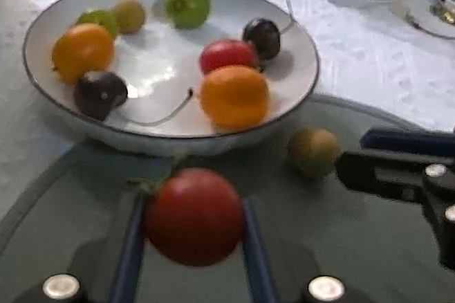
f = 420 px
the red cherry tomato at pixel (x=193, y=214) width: 1.1 inches
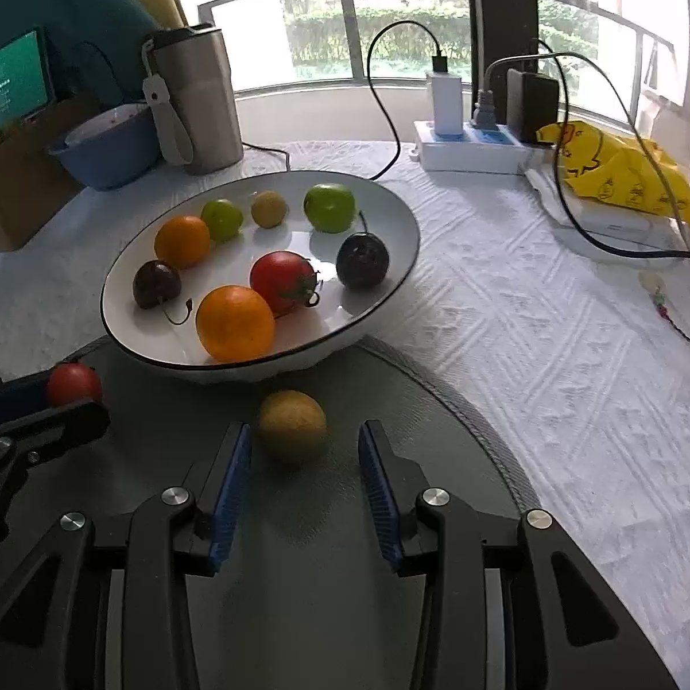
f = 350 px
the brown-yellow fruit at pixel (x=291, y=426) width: 1.0 inches
